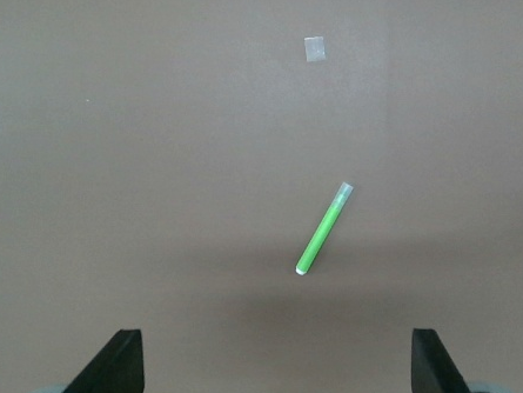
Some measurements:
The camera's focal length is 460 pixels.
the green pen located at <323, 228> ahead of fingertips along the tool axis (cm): 41.2
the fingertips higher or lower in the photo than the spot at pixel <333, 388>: higher
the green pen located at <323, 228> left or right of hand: right
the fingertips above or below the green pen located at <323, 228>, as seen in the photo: below
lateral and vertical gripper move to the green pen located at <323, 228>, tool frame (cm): right: 3.1; down: 5.2
